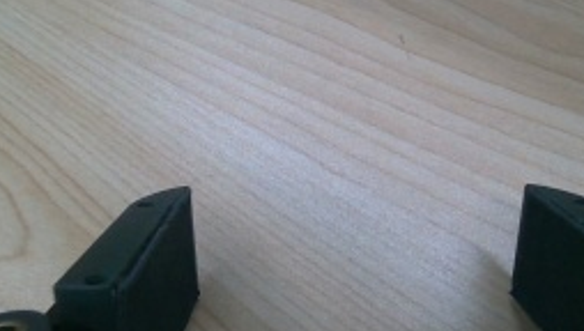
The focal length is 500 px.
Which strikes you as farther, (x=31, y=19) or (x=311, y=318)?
(x=31, y=19)

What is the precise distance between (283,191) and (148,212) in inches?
1.65

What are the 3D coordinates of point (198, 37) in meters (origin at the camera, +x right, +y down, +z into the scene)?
(-0.026, -0.036, 0.145)

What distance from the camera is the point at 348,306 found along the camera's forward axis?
0.103 meters

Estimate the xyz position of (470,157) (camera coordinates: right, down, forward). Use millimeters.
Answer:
(44, -2, 121)

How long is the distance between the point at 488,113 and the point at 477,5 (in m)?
0.040

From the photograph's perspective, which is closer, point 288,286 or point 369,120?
point 288,286

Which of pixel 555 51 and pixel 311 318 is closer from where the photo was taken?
pixel 311 318

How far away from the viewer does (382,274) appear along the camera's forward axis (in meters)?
0.106

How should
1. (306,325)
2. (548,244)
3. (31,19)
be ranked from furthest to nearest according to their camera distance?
(31,19), (306,325), (548,244)

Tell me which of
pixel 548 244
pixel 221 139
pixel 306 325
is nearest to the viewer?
pixel 548 244

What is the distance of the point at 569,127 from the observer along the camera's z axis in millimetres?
124

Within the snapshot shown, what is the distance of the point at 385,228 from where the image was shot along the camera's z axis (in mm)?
112

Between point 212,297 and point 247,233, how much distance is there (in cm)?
1.6

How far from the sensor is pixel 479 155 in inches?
4.76

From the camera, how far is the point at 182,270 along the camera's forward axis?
8.3cm

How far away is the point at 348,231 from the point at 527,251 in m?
0.039

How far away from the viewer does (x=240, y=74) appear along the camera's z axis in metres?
0.137

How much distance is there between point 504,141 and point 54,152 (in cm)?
11.2

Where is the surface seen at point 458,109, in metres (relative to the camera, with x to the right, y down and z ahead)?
(0.043, -0.015, 0.129)

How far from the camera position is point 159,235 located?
0.075m

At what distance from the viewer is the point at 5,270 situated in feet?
0.361
